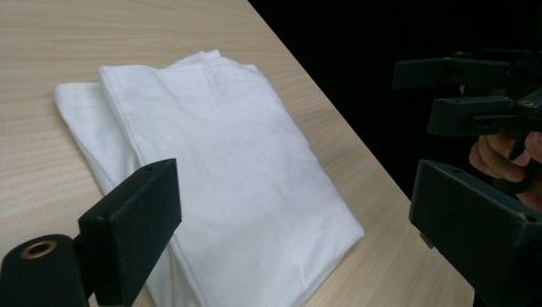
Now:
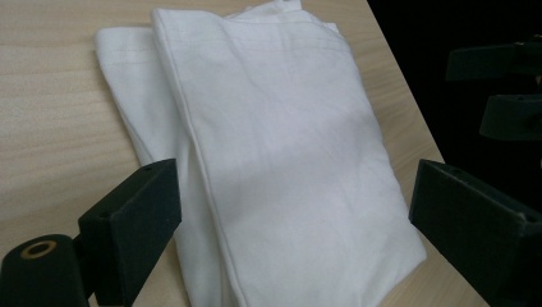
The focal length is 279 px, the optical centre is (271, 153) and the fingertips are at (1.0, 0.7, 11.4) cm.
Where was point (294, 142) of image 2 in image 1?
[225, 151]
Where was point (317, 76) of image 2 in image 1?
[240, 101]
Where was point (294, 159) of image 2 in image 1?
[227, 163]
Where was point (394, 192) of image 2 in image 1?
[325, 185]
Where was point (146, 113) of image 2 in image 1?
[98, 139]
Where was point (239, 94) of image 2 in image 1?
[172, 118]
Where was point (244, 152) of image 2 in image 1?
[180, 159]
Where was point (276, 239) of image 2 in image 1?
[216, 222]
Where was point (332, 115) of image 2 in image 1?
[258, 129]
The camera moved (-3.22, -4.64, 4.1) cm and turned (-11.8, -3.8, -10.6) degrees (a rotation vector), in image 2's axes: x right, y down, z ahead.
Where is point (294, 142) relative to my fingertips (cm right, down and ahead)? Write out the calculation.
Same point in image 1: (225, 151)
Lens distortion: small
Without the rotation = (225, 151) rotated by (11.8, 3.8, 10.6) degrees = (249, 86)
Parallax in y = 86 - 142 = -56 px
Pixels from centre = 86 - 153 = -67 px
Depth = (focal length · move down - pixels from centre · move ahead) / parallax = (279 · (-4.64) - (-67) · 4.1) / (-56) = (-1294.56 - (-274.7)) / (-56) = -1019.86 / (-56) = 18.2 cm
Right of the camera = (x - centre x) · depth / focal length = (294 - 271) · 18.2 / 279 = 1.5 cm
Down from the camera = (y - centre y) · depth / focal length = (142 - 153) · 18.2 / 279 = -0.7 cm
Offset = (right, down, depth) - fingertips = (1.5, -0.7, 18.2) - (1.0, 0.7, 11.4) = (0.5, -1.4, 6.8) cm
Between the fingers? no
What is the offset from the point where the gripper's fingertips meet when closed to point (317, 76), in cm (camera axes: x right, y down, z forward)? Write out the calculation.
Same point in image 1: (240, 101)
Lens distortion: small
Without the rotation = (240, 101) rotated by (11.8, 3.8, 10.6) degrees = (273, 35)
Parallax in x = 273 - 317 = -44 px
Pixels from centre = 273 - 271 = 2 px
Depth = (focal length · move right - pixels from centre · move ahead) / parallax = (279 · (-3.22) - 2 · 4.1) / (-44) = (-898.38 - 8.2) / (-44) = -906.58 / (-44) = 20.6 cm
Right of the camera = (x - centre x) · depth / focal length = (317 - 271) · 20.6 / 279 = 3.4 cm
Down from the camera = (y - centre y) · depth / focal length = (76 - 153) · 20.6 / 279 = -5.7 cm
Offset = (right, down, depth) - fingertips = (3.4, -5.7, 20.6) - (1.0, 0.7, 11.4) = (2.4, -6.4, 9.2) cm
Between the fingers? no
